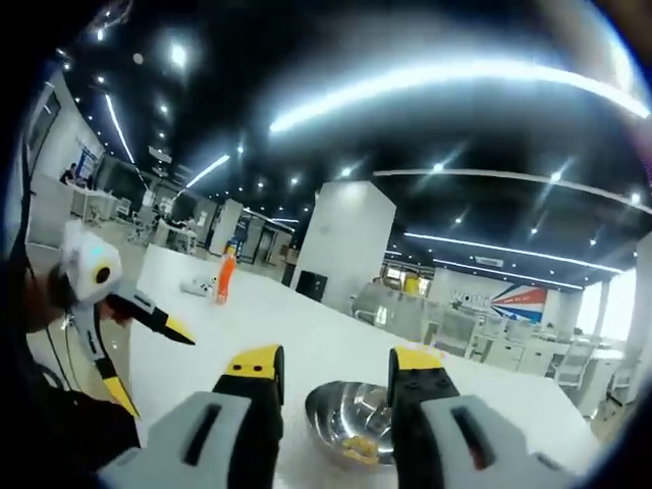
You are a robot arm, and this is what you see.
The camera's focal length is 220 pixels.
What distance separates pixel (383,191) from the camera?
Approx. 397.5 cm
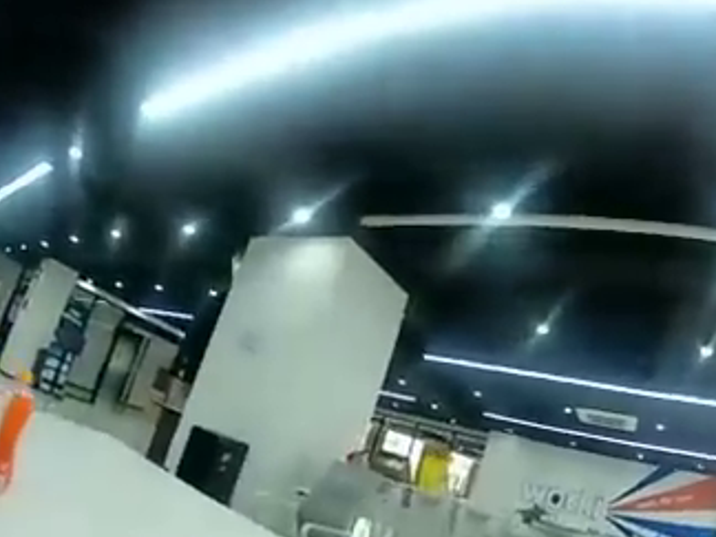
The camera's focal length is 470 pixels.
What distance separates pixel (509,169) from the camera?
Approx. 277.3 cm
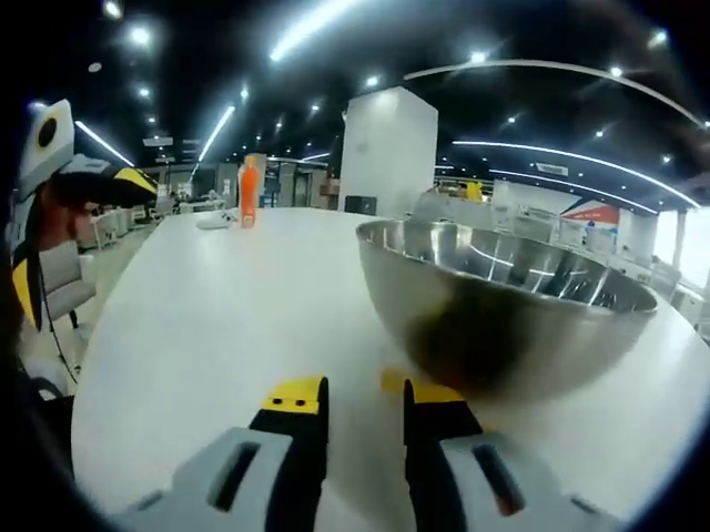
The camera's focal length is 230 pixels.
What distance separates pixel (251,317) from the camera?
Approx. 19.7 cm
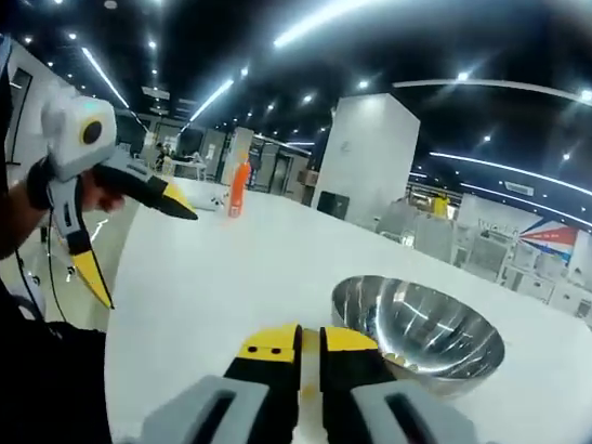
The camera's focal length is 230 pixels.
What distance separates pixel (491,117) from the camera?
Approx. 231.2 cm
